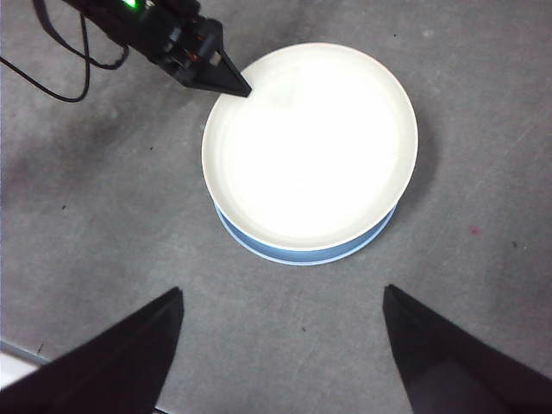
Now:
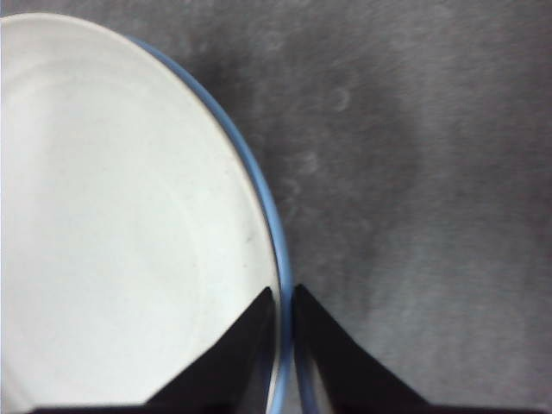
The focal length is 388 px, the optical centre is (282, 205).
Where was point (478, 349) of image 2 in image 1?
[421, 234]
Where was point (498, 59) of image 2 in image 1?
[455, 115]
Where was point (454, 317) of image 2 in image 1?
[413, 219]
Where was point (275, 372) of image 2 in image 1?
moved
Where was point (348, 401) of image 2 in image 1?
on the gripper
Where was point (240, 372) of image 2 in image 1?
on the gripper
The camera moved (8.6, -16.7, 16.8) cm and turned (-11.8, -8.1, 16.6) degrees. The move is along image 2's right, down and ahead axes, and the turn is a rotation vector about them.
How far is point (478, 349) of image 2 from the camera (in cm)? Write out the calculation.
In image 1: (421, 234)
Lens distortion: small
Corrected for the turn = (421, 234) rotated by (11.8, 8.1, -16.6) degrees = (480, 101)
Shift in y = 101 - 349 = -248 px
Pixels from centre = 101 - 205 = -104 px
Depth = (focal length · move down - pixels from centre · move ahead) / shift = (388 · (-16.7) - (-104) · 16.8) / (-248) = (-6479.6 - (-1747.2)) / (-248) = -4732.4 / (-248) = 19.1 cm
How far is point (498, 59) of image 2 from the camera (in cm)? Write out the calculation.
In image 1: (455, 115)
Lens distortion: small
Corrected for the turn = (455, 115) rotated by (11.8, 8.1, -16.6) degrees = (492, -49)
Shift in y = -49 - 59 = -108 px
Pixels from centre = -49 - 205 = -254 px
Depth = (focal length · move down - pixels from centre · move ahead) / shift = (388 · (-16.7) - (-254) · 16.8) / (-108) = (-6479.6 - (-4267.2)) / (-108) = -2212.4 / (-108) = 20.5 cm
